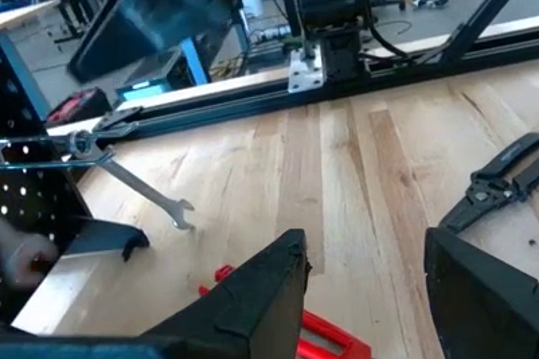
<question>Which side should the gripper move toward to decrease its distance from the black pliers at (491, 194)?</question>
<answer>right</answer>
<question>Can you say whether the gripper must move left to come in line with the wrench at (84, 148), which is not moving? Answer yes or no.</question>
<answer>yes</answer>
